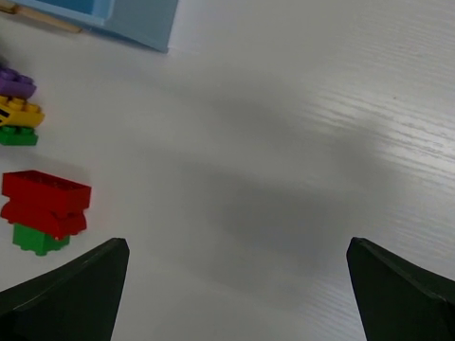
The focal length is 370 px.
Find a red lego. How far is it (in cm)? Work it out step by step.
Position in the image: (57, 195)
Opposite edges: (2, 181), (88, 206)
Size in the image = √((88 − 2)² + (206 − 181)²) = 90 px
Real size ≈ 7.0 cm
Depth = focal length × real size / size in the image = 370 × 7.0 / 90 = 28.8 cm
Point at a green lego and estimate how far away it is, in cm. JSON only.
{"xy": [29, 240], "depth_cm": 30.4}
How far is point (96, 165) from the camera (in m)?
0.31
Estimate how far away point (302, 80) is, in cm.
25.4
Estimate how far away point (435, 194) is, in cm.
24.0
